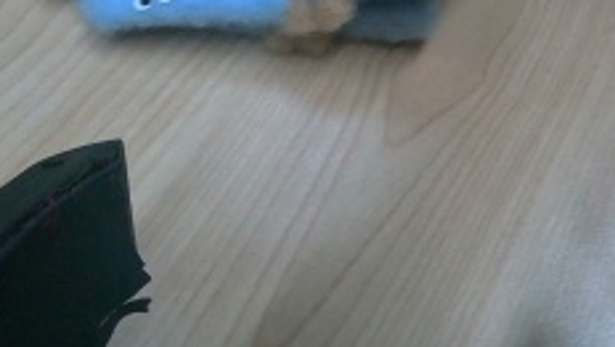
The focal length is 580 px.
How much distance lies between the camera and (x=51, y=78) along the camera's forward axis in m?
0.165

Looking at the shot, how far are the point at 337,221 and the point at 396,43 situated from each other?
5.8 cm

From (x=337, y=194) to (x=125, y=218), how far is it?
0.197 ft

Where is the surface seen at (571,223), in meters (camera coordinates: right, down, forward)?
(0.061, 0.012, 0.128)

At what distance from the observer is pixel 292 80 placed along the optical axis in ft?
0.516

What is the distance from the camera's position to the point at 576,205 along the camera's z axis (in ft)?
0.429

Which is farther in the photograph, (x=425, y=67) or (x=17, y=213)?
(x=425, y=67)

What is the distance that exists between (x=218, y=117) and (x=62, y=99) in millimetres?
44

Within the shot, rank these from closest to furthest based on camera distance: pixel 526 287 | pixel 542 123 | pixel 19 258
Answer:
pixel 19 258
pixel 526 287
pixel 542 123

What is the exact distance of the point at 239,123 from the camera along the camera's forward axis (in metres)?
0.151

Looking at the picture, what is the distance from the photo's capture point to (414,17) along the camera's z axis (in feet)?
0.490

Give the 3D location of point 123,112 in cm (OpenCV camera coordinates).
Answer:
(-4.8, -1.6, 15.6)

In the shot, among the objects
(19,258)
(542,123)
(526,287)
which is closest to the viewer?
(19,258)

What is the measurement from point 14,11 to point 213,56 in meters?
0.067

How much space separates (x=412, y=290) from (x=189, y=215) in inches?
2.14

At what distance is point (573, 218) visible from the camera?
12.9 centimetres

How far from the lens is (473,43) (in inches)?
6.25

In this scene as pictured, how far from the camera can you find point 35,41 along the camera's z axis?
17.3 centimetres

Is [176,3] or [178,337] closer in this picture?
[178,337]

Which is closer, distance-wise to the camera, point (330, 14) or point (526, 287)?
point (526, 287)

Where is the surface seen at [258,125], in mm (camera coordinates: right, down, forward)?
(-12, -12, 150)

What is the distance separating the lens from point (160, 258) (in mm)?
134

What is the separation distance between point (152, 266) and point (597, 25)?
13.7 centimetres
